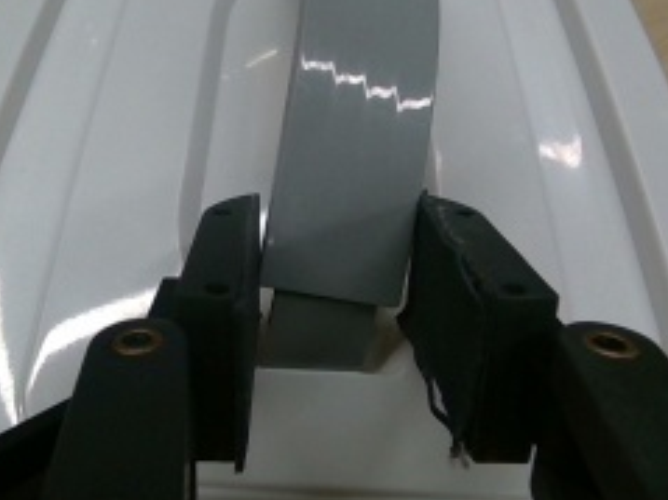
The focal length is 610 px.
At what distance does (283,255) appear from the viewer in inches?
4.53

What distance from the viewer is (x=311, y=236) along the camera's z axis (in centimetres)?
11.6

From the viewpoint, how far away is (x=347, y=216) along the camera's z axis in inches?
4.62

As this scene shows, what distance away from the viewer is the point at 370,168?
11.8cm

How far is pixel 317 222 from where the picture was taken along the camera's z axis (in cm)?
11.6
